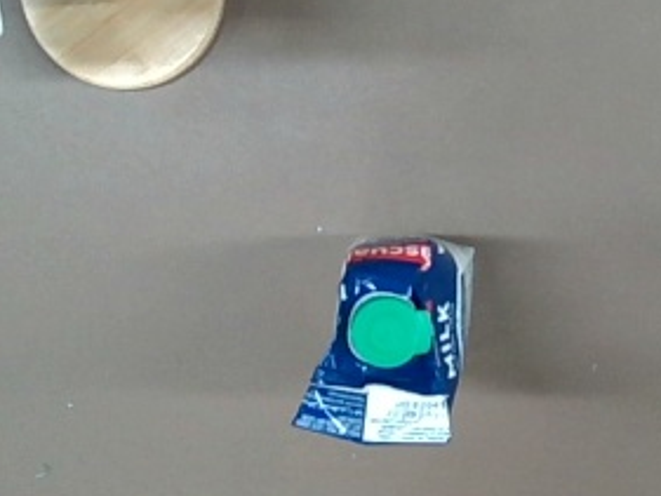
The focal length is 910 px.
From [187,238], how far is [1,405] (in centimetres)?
17.3

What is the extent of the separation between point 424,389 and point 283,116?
9.88 inches

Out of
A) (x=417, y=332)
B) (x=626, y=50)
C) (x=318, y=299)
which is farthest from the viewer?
(x=318, y=299)

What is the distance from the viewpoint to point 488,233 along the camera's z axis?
576 millimetres

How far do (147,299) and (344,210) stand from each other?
0.143 metres

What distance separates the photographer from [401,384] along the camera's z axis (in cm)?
39.7

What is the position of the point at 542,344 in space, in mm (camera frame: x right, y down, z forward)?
(138, 63, 579)

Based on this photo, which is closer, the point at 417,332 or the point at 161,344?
the point at 417,332

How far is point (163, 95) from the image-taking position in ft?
1.962

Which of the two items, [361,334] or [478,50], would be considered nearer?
[361,334]

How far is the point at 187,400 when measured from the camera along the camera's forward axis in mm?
620

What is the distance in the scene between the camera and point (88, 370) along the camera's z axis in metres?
0.628

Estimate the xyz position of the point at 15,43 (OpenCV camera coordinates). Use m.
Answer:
(-0.195, -0.128, 0.608)

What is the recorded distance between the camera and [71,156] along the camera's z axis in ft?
2.007

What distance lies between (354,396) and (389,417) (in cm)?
1.8

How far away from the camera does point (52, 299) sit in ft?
2.053

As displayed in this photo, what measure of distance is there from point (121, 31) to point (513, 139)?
25.1 centimetres

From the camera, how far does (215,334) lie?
0.612 m

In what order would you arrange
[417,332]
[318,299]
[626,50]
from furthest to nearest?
[318,299] → [626,50] → [417,332]

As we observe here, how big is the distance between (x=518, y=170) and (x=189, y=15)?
22.4cm

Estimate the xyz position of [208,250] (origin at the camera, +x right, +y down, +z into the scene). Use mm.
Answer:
(-77, 2, 606)

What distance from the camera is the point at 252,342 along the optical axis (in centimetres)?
60.8

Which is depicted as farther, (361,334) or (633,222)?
(633,222)
